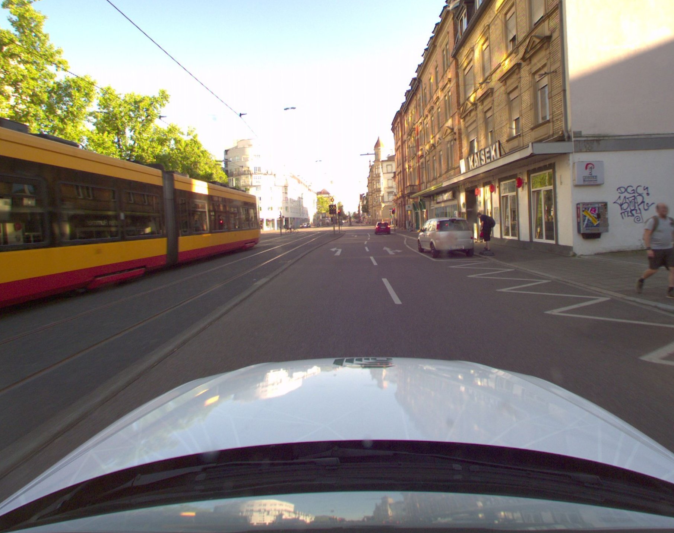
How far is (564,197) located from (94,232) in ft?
47.0

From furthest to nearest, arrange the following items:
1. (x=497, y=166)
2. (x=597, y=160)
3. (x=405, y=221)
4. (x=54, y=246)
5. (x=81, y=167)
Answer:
(x=405, y=221) > (x=497, y=166) > (x=597, y=160) > (x=81, y=167) > (x=54, y=246)

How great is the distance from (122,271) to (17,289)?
9.55ft

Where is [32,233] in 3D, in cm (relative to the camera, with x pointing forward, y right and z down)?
(903, -719, -82)

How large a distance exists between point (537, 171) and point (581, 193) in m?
2.42

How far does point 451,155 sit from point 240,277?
21002mm

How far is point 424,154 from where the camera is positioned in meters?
35.3

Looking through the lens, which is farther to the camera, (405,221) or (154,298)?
(405,221)

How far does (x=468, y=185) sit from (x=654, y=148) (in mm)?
11234

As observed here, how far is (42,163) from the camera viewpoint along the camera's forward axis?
7.07 meters

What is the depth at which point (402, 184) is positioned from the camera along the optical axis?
5046 centimetres

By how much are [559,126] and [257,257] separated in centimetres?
1300

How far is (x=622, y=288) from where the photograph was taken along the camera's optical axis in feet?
23.7

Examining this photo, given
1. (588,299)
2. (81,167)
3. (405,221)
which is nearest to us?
(588,299)

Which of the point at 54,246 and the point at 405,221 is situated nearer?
the point at 54,246

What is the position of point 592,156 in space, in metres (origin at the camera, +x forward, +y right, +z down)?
(11.67, 8.92, -3.76)

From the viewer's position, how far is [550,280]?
856cm

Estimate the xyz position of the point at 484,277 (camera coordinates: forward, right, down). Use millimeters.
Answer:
(9282, 3877, 274)

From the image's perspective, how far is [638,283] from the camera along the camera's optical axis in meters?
6.90

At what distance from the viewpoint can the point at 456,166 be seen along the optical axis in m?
24.2

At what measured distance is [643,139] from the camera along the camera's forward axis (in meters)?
11.4

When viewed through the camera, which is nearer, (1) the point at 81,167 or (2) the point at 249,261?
(1) the point at 81,167

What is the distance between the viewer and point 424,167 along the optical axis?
35.3 m
